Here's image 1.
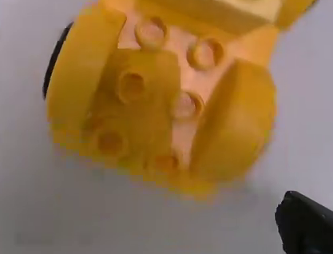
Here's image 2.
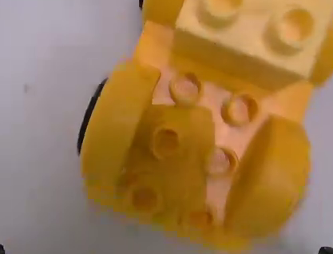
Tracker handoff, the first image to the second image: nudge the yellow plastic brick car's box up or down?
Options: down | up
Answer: down
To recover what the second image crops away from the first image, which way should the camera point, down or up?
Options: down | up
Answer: down
